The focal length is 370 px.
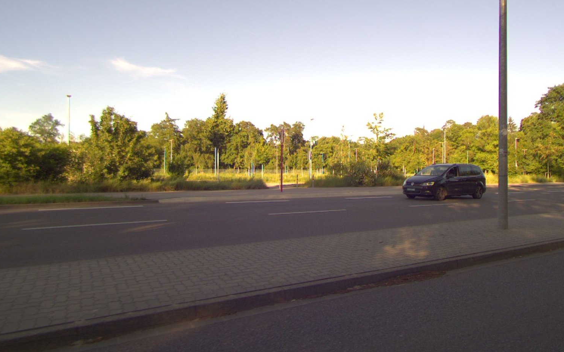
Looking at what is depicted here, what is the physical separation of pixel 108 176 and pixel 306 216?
1404 centimetres

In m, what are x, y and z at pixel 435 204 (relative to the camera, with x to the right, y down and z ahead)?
(5.46, 0.96, 13.14)

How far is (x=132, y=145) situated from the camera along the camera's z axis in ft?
69.7

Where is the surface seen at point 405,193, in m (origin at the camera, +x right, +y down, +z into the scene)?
(5.97, 0.81, 17.93)

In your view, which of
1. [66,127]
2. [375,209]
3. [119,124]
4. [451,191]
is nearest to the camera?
[375,209]

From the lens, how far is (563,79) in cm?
7559

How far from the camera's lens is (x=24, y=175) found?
18.3 m

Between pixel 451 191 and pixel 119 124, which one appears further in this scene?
pixel 119 124

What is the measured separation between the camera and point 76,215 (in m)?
9.32

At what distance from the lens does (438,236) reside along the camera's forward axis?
675 cm

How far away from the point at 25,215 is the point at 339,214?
26.1 feet

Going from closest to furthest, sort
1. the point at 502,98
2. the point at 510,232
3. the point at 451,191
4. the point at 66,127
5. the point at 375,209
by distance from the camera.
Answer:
the point at 510,232 < the point at 502,98 < the point at 375,209 < the point at 451,191 < the point at 66,127

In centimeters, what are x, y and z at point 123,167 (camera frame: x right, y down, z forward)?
(-896, -45, 2122)

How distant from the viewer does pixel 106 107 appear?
21615 mm

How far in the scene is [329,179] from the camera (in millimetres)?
29030

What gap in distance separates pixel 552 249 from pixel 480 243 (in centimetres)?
140

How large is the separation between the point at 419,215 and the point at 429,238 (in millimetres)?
3757

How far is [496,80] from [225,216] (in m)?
7.09

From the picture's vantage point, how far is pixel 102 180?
19647mm

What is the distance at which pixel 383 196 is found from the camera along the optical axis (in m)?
15.9

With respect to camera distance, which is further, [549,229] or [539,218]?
[539,218]

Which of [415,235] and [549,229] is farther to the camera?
[549,229]

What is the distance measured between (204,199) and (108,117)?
11776 mm
